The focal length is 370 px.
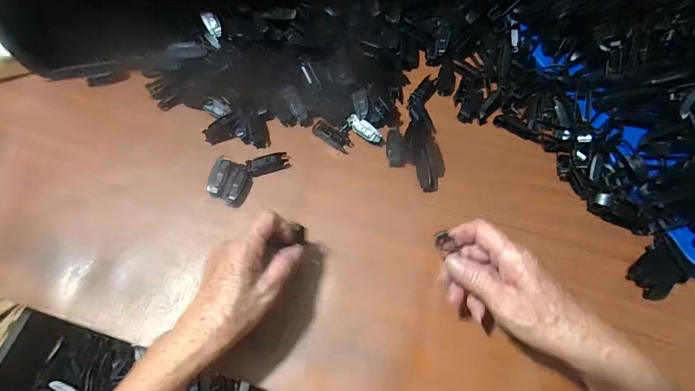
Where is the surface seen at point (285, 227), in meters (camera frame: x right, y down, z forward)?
(-0.058, 0.030, 0.345)

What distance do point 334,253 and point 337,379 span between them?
0.123 meters

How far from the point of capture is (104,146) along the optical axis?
467 mm

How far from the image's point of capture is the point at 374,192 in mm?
438

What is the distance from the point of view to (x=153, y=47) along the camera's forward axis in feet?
1.595

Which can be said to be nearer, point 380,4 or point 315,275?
point 315,275

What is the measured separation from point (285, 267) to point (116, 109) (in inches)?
13.37

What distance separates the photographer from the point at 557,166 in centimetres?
45.1

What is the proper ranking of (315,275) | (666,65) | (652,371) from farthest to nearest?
(666,65) → (315,275) → (652,371)

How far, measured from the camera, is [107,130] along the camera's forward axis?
475 millimetres

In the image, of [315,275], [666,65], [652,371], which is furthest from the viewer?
[666,65]

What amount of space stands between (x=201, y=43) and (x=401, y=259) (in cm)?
36.9

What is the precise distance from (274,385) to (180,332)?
120 millimetres

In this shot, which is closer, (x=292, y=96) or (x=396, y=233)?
(x=396, y=233)

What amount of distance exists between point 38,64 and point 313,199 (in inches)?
15.42

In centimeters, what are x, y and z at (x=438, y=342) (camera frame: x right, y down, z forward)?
(9.1, 14.6, 37.0)

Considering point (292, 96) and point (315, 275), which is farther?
point (292, 96)

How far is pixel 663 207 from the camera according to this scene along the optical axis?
411 millimetres

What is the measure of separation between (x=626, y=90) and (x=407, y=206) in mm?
312

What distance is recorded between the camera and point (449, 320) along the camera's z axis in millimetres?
380

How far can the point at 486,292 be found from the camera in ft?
0.945

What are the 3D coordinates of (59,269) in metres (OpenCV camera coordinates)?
(-0.302, 0.078, 0.389)

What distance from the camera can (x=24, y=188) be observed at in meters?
0.433
